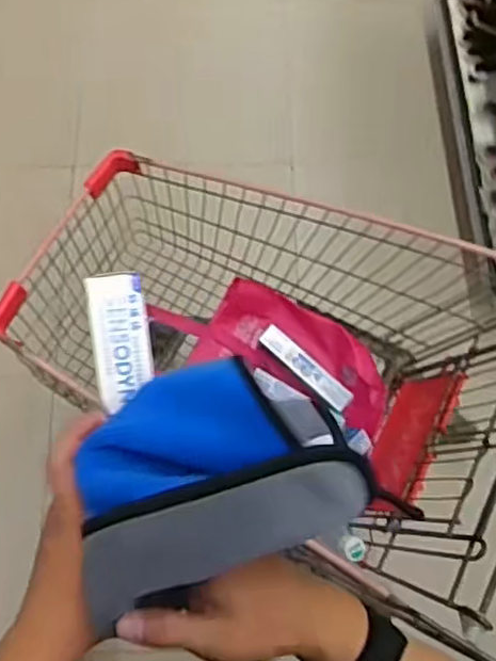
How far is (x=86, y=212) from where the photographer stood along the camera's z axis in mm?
1065

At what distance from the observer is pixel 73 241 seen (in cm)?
106.9

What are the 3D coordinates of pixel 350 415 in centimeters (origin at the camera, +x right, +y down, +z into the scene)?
(16.5, 13.6, 116.5)

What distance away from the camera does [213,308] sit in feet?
4.110

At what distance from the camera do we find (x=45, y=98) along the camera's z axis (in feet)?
6.158

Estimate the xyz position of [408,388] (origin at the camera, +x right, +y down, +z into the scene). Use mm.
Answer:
(239, 86, 1082)

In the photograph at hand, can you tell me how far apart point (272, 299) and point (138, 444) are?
0.792 metres

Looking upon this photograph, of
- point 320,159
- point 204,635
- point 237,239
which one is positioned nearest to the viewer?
point 204,635

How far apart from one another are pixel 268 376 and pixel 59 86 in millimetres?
1156

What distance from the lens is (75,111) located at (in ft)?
5.932

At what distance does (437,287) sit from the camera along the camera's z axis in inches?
40.58

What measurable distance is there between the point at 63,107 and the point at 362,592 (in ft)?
4.876

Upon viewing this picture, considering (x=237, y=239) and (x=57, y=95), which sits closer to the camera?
(x=237, y=239)

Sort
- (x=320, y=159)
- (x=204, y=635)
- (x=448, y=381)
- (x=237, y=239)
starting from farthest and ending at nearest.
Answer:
1. (x=320, y=159)
2. (x=237, y=239)
3. (x=448, y=381)
4. (x=204, y=635)

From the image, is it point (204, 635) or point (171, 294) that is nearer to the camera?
point (204, 635)

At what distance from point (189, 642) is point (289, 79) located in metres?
1.700

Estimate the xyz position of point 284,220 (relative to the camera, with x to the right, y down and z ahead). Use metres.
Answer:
(0.053, -0.163, 1.044)

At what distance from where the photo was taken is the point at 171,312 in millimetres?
1250

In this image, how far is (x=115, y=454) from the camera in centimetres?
45.5

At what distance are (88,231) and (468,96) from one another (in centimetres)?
103.6

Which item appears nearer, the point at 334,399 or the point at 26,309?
the point at 26,309

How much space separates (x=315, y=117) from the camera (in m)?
1.810

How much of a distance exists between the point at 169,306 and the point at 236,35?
1097 mm
